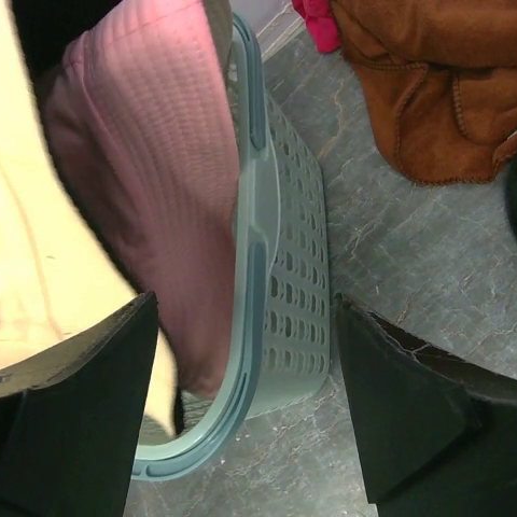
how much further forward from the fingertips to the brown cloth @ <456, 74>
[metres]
~0.231 metres
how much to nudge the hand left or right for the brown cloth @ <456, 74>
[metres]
0.161 metres to the right
